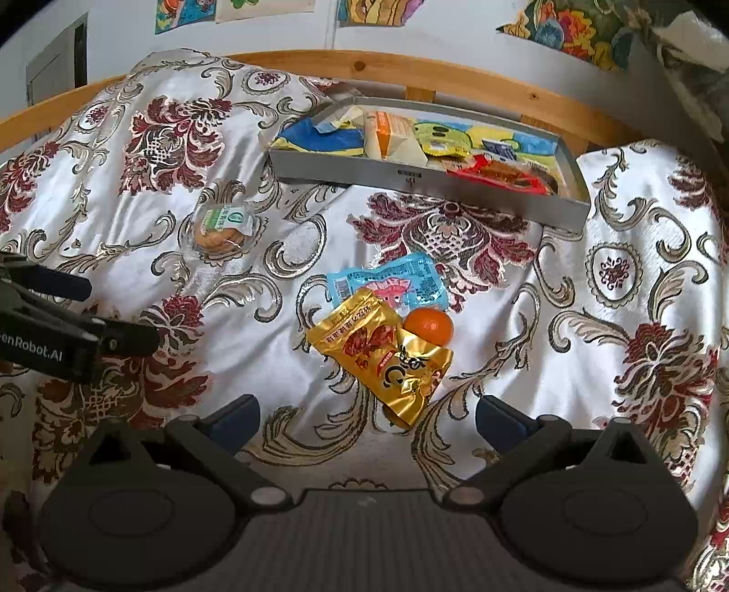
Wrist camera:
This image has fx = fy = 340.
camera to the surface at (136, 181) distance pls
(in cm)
Approx. 29.2 centimetres
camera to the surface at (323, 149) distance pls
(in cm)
Approx. 39.1 centimetres
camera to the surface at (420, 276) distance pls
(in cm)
Approx. 27.1 centimetres
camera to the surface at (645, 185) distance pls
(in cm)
Approx. 25.9 centimetres
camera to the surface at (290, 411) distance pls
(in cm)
Approx. 18.3 centimetres
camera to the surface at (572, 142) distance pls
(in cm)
Approx. 40.0 centimetres
